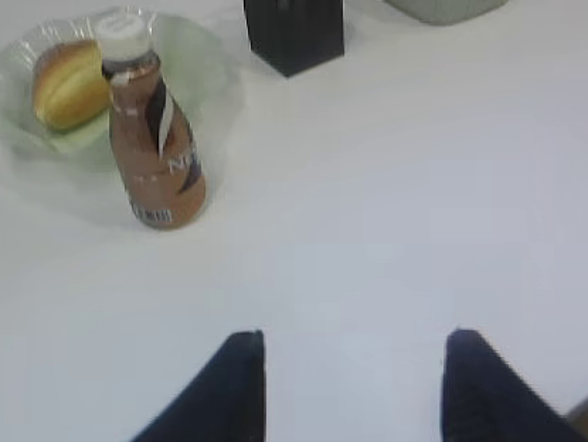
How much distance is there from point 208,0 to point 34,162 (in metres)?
0.30

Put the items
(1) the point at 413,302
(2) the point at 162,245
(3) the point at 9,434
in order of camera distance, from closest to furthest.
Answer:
1. (3) the point at 9,434
2. (1) the point at 413,302
3. (2) the point at 162,245

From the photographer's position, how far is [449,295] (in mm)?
476

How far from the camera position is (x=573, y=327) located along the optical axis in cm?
44.9

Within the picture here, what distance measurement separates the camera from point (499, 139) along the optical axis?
0.59m

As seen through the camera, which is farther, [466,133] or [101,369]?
[466,133]

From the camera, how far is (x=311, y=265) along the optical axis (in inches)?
19.94

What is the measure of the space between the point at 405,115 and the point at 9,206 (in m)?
0.34

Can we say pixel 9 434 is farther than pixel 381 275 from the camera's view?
No

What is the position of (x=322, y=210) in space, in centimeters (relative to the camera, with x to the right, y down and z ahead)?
(2.2, -0.8, 54.4)

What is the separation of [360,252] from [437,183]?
0.315 feet

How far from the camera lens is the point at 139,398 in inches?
17.45

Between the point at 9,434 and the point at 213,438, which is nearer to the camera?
the point at 213,438

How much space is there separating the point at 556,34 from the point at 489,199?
260 mm

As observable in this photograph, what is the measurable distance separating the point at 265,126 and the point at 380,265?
193 millimetres

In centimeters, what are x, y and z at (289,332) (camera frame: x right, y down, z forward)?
(-0.3, 7.4, 46.7)

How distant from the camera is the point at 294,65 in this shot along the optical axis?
0.68 m

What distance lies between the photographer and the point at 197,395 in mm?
97

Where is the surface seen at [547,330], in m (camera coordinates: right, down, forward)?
(0.165, 0.072, 0.449)

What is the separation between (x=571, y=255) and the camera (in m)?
0.49

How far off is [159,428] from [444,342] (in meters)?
0.38

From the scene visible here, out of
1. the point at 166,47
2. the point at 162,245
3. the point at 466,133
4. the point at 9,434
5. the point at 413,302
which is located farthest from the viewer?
the point at 166,47

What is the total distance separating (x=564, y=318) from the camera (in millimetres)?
455
